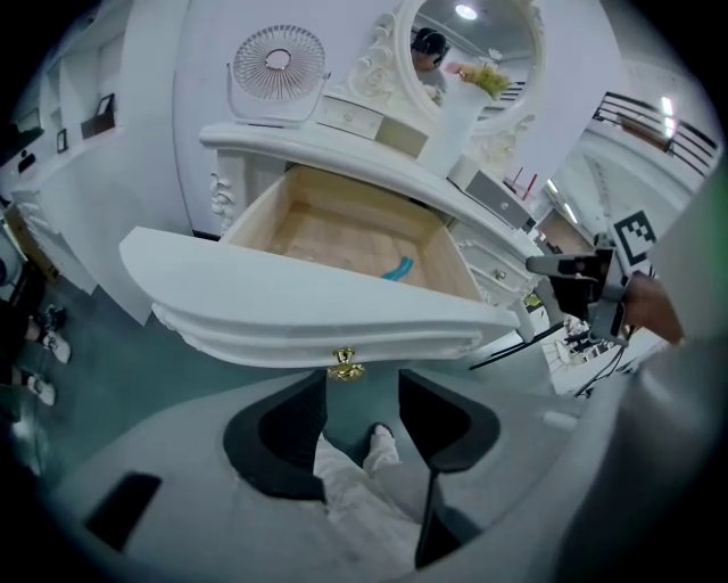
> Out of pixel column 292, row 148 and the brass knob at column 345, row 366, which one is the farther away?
pixel column 292, row 148
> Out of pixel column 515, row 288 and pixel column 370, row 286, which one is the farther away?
pixel column 515, row 288
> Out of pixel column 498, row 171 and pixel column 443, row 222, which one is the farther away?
pixel column 498, row 171
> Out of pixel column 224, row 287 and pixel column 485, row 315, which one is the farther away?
pixel column 485, row 315
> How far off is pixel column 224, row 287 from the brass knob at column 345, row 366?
10.7 centimetres
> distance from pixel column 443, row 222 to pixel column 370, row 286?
30.3 centimetres
